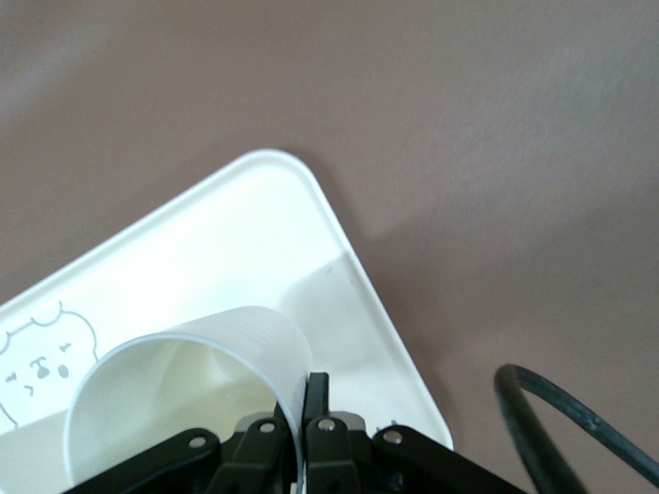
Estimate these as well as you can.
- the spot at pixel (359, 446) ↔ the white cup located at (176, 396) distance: 4.0 inches
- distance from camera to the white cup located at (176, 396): 7.0 inches
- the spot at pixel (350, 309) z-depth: 9.3 inches
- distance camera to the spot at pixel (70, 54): 10.4 inches
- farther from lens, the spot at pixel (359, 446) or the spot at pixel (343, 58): the spot at pixel (343, 58)
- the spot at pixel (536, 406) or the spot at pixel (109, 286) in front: the spot at pixel (536, 406)
